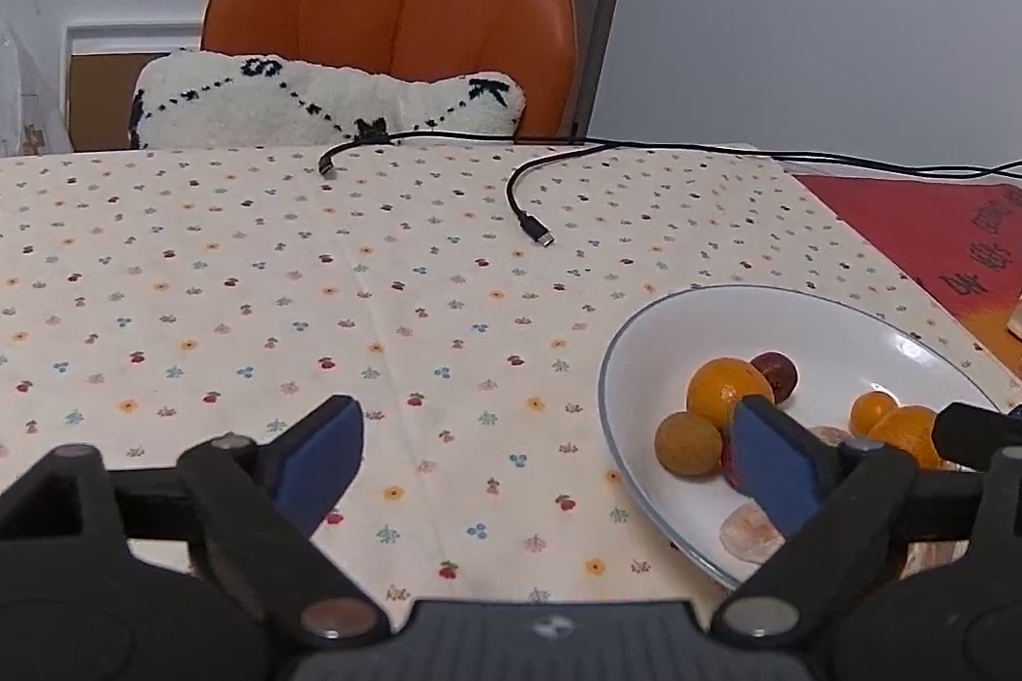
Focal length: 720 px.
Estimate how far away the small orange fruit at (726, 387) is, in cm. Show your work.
Physical size ≈ 3.3 cm
Opposite edges: (691, 411), (756, 369)
Size in pixels = √((756 − 691)² + (411 − 369)²) = 77 px
Depth = focal length × physical size ÷ size in pixels = 720 × 3.3 ÷ 77 = 30.9 cm
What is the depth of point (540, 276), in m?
0.412
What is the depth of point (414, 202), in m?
0.465
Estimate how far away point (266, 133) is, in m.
0.766
